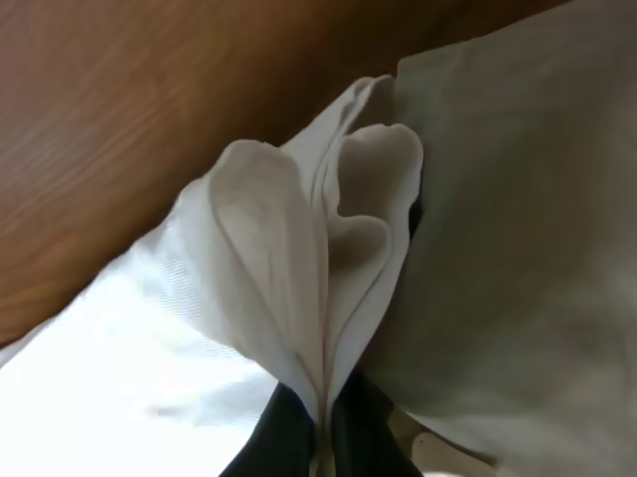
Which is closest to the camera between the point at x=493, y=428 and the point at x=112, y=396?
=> the point at x=493, y=428
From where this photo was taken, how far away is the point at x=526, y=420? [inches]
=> about 8 inches
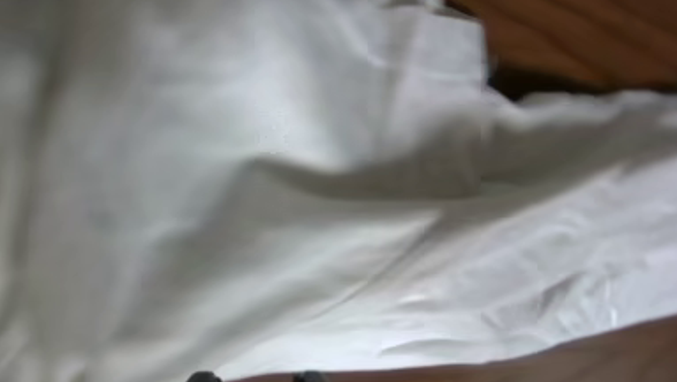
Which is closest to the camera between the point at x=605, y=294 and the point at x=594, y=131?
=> the point at x=594, y=131
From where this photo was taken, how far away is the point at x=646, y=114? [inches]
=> about 13 inches
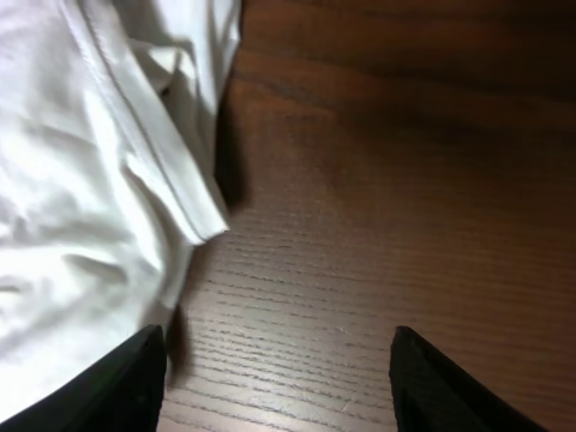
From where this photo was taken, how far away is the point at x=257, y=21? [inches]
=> about 7 inches
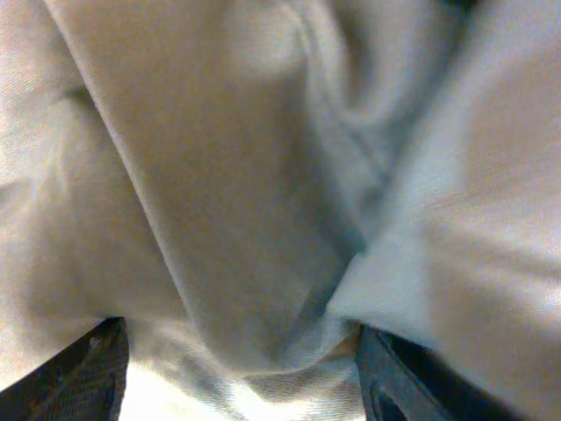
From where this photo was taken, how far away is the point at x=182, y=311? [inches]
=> about 4 inches
